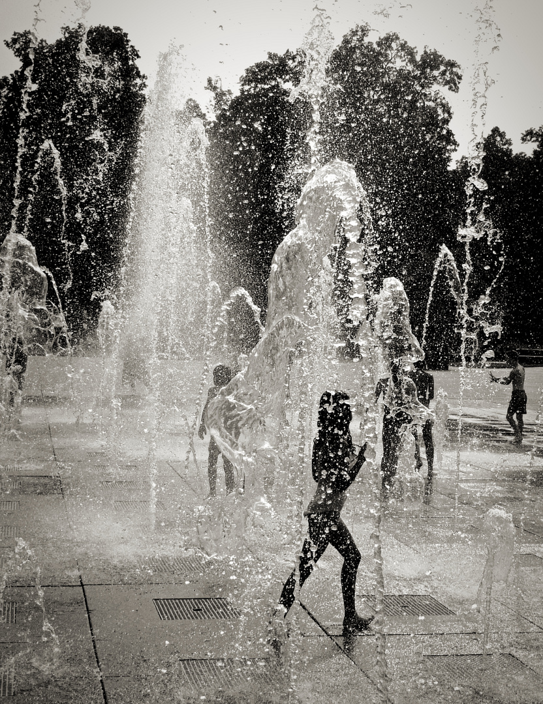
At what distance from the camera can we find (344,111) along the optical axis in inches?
999

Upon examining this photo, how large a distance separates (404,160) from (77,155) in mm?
12558

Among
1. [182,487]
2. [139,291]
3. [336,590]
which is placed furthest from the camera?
[139,291]

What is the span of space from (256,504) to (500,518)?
10.4ft

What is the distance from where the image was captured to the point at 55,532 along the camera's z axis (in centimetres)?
580

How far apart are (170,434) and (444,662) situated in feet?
24.1

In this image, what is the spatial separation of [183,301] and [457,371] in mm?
12058

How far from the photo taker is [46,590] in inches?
182

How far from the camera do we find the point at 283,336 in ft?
19.3

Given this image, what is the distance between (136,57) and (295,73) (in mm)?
7326

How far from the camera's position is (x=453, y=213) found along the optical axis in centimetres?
2998

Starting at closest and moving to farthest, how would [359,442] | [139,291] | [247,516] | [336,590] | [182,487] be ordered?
[336,590], [247,516], [182,487], [359,442], [139,291]

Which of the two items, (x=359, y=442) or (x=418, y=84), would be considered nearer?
(x=359, y=442)

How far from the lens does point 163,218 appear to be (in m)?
25.5

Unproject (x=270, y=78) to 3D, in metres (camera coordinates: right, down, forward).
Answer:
(-0.04, -10.08, 26.55)

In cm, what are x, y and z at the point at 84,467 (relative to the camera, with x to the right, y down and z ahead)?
(-213, 131, 820)

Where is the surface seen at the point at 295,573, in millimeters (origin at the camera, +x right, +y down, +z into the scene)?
(148, 1342, 4367)

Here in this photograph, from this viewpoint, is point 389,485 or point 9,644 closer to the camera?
point 9,644

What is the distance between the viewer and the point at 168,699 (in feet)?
11.4

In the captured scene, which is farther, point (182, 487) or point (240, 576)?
point (182, 487)

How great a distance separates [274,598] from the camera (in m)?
4.85

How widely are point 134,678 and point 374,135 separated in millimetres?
24085

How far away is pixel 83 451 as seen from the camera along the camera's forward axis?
9.05m
